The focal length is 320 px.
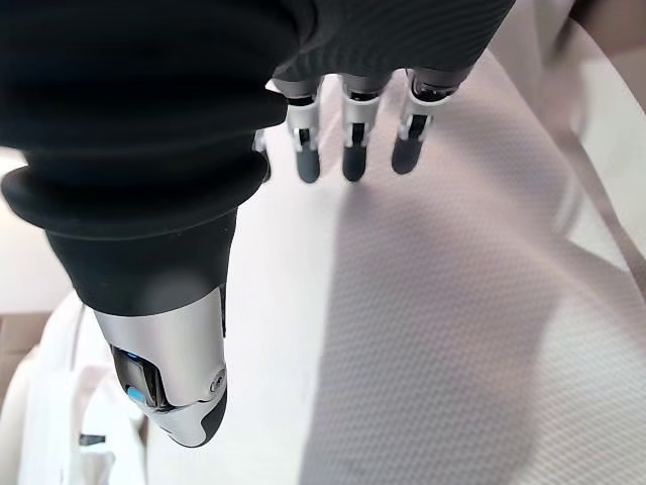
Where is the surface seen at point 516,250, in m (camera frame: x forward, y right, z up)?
(0.156, 0.102, 0.003)

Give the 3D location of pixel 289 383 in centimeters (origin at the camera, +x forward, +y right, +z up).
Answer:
(16.3, -1.0, -6.6)

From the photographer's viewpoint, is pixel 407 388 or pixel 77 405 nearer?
pixel 407 388

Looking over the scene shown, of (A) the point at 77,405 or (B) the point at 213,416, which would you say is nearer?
(B) the point at 213,416

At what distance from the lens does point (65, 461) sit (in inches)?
10.71

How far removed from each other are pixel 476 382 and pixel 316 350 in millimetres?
72

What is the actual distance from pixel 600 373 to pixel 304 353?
0.438ft

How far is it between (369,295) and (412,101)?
3.38 inches

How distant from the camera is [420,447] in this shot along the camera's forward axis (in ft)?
0.43

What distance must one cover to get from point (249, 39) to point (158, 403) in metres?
0.08

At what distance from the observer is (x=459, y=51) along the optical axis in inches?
3.06

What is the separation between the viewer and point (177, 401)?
0.08 meters

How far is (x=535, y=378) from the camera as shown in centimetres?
13.4

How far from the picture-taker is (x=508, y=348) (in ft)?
0.45

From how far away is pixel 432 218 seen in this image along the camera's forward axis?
15.7 cm

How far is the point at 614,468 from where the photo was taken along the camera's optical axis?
125 millimetres

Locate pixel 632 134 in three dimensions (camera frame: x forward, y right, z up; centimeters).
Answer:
(20.2, 21.1, 7.9)

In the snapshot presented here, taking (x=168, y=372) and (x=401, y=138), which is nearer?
(x=168, y=372)

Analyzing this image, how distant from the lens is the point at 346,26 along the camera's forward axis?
68 millimetres

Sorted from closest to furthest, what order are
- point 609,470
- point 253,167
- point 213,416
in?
1. point 253,167
2. point 213,416
3. point 609,470

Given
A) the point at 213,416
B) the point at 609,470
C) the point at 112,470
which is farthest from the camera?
the point at 112,470

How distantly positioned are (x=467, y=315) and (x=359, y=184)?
0.08 meters

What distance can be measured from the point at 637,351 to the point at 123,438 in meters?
0.34
